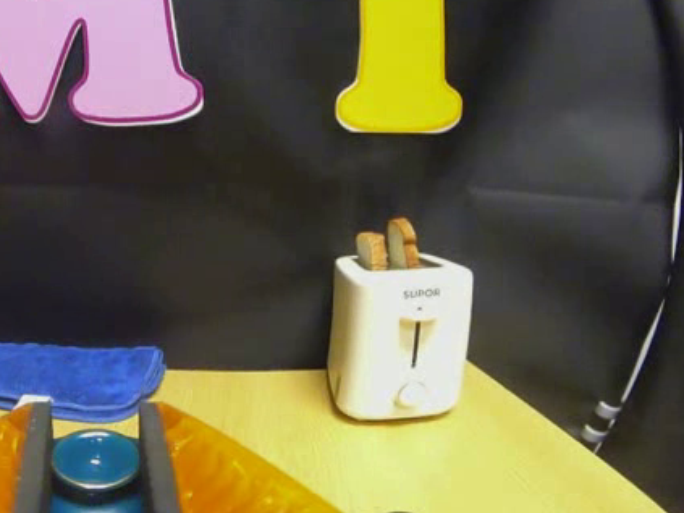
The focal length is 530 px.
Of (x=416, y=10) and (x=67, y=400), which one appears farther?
(x=416, y=10)

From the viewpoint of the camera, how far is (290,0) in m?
0.510

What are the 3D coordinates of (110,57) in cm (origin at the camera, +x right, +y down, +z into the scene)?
(-24.5, -25.3, 49.6)

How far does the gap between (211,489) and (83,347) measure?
607mm

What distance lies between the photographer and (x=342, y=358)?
0.513m

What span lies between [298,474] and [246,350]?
11.03 inches

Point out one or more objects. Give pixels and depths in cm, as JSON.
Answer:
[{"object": "white toaster", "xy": [398, 335], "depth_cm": 45.9}, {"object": "folded blue towel", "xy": [13, 373], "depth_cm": 50.9}]

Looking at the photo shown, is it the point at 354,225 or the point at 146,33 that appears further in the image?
the point at 354,225

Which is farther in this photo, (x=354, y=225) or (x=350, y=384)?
(x=354, y=225)

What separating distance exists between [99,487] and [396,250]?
457mm

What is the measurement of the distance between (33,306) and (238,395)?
298 mm

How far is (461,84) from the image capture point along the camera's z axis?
0.559m

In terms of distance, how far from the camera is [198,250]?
0.593 m

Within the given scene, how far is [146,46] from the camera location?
1.638 ft

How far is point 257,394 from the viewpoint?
22.67 inches

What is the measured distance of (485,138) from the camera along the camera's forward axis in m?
0.583

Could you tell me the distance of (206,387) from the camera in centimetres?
58.7

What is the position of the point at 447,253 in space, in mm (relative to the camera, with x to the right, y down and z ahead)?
(129, -1, 622)
